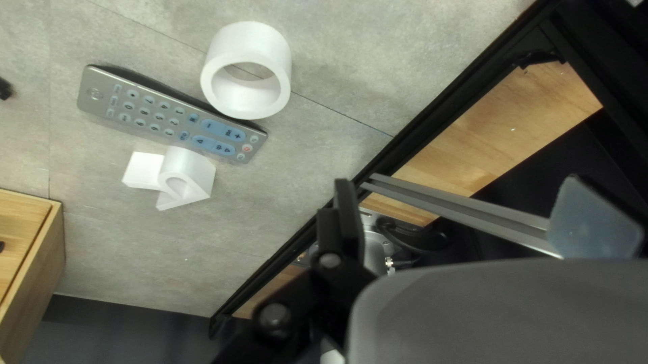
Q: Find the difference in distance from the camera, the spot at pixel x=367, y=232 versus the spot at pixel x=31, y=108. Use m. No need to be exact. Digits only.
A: 0.18
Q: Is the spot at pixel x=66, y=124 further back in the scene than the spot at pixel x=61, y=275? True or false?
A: false
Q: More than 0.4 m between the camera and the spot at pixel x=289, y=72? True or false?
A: false
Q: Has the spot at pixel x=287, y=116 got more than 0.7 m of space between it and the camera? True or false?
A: false
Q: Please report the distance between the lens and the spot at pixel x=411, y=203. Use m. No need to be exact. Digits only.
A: 0.32
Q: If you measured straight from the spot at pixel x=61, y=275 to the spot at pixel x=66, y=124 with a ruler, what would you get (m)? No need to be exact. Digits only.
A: 0.33
